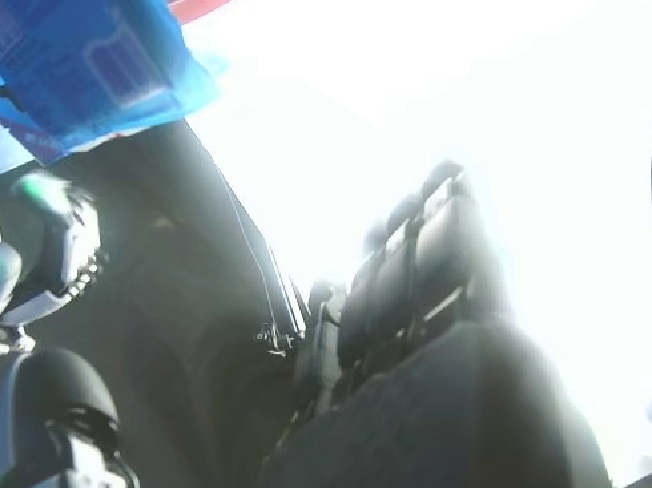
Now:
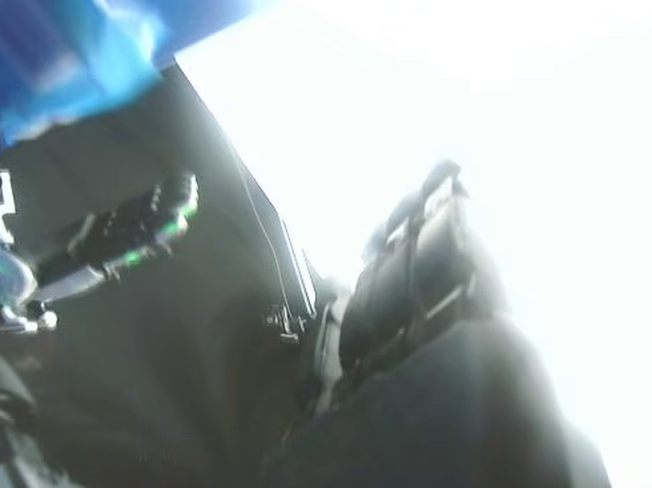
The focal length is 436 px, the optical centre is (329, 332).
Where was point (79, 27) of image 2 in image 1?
[169, 62]
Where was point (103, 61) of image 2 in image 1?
[183, 86]
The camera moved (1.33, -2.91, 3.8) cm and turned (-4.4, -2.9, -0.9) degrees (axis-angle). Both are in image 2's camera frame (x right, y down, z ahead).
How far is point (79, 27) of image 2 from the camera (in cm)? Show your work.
Same point in image 1: (169, 62)
Lens distortion: small
Without the rotation = (169, 62) rotated by (4.4, 2.9, 0.9) degrees = (191, 16)
Disparity in x = 191 − 79 = 112 px
Pixels from centre = 191 − 329 = -138 px
Depth = (focal length × move right − pixels from centre × move ahead) ÷ disparity = (436 × 1.33 − (-138) × 3.8) ÷ 112 = (579.88 − (-524.4)) ÷ 112 = 1104.28 ÷ 112 = 9.9 cm
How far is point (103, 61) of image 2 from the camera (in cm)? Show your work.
Same point in image 1: (183, 86)
Lens distortion: small
Without the rotation = (183, 86) rotated by (4.4, 2.9, 0.9) degrees = (205, 42)
Disparity in x = 205 − 103 = 102 px
Pixels from centre = 205 − 329 = -124 px
Depth = (focal length × move right − pixels from centre × move ahead) ÷ disparity = (436 × 1.33 − (-124) × 3.8) ÷ 102 = (579.88 − (-471.2)) ÷ 102 = 1051.08 ÷ 102 = 10.3 cm
